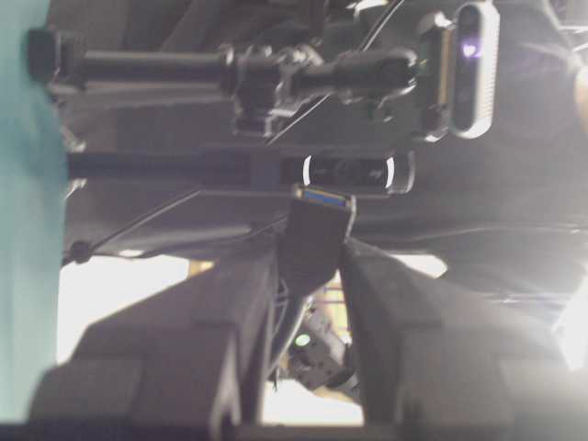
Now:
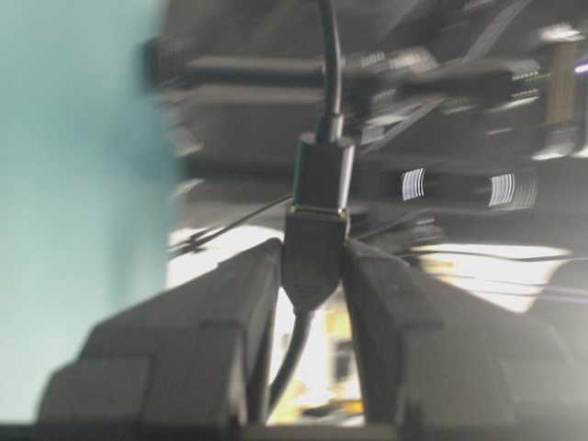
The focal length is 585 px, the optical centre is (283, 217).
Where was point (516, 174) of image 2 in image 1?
[395, 158]
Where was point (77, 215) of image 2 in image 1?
out of view
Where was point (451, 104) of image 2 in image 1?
[333, 98]
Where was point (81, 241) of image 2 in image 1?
out of view
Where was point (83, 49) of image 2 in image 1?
out of view
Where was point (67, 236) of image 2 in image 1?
out of view
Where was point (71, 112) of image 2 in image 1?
out of view
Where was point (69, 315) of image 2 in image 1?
out of view
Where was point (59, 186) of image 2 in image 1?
out of view
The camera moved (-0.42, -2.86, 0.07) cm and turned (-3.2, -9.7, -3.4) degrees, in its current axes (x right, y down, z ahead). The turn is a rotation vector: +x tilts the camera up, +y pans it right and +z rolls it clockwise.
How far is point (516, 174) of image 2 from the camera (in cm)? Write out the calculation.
Same point in image 1: (395, 158)
Lens distortion: small
Without the rotation = (395, 158) rotated by (3.2, 9.7, 3.4) degrees = (508, 131)
Disparity in y = 131 − 174 = -43 px
Pixels from centre = 131 − 217 = -86 px
Depth = (focal length × move down − pixels from centre × move ahead) ÷ disparity = (585 × (-2.86) − (-86) × 0.07) ÷ (-43) = (-1673.1 − (-6.02)) ÷ (-43) = -1667.08 ÷ (-43) = 38.8 cm
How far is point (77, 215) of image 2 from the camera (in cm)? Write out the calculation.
Same point in image 1: out of view, so can't triangulate
Estimated depth ≈ 32.1 cm
